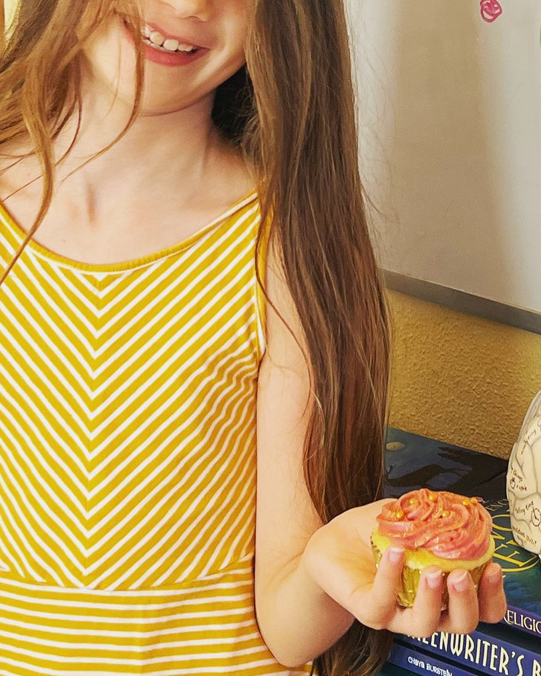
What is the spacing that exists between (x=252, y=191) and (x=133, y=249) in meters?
0.10

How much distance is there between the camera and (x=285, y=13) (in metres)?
1.05

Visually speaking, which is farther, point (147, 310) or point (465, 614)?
point (147, 310)

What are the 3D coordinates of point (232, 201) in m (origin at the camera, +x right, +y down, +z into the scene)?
(-0.03, -0.11, 1.15)

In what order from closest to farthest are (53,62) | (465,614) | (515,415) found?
(465,614)
(53,62)
(515,415)

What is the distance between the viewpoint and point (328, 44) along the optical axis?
1.09 meters

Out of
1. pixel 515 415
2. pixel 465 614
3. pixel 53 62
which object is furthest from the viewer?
pixel 515 415

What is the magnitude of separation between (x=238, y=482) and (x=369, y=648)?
160 mm

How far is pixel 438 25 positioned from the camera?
1253mm

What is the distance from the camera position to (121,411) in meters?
1.12

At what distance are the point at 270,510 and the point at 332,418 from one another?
3.6 inches

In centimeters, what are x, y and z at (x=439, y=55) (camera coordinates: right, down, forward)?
(15, -24, 126)

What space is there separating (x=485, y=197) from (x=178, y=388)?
34 cm

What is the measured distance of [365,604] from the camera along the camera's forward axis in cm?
94

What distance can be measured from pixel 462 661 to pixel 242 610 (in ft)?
0.63

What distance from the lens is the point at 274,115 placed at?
1.08 m

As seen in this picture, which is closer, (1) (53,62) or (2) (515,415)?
(1) (53,62)

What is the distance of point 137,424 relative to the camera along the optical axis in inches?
44.1

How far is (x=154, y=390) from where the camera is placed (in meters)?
1.12

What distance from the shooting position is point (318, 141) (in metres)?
1.11

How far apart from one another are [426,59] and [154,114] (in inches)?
11.3

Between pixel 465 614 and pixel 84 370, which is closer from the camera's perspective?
pixel 465 614

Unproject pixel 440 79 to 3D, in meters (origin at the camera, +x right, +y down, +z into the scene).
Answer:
(0.15, -0.23, 1.27)
